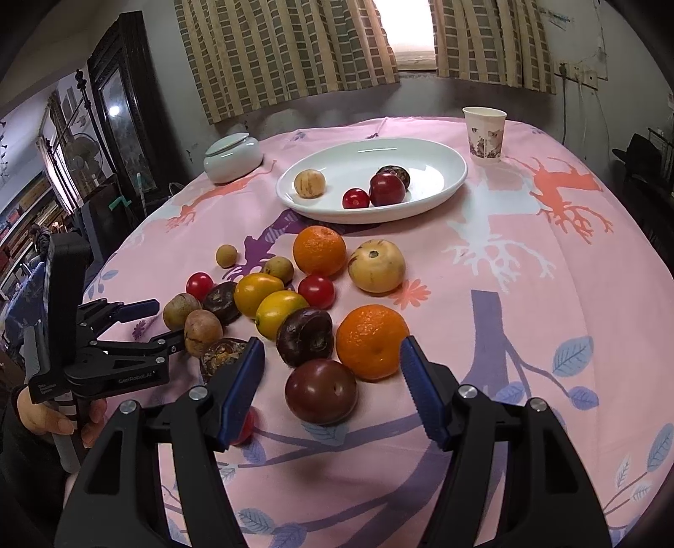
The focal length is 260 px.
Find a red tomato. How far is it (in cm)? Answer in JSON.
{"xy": [314, 288], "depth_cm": 20.0}
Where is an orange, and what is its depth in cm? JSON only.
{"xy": [368, 339], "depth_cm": 14.0}
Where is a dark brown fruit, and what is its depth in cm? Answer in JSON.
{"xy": [321, 390], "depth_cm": 12.6}
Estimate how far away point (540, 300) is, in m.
0.156
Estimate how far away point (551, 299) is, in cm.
15.2
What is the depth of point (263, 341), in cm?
19.7
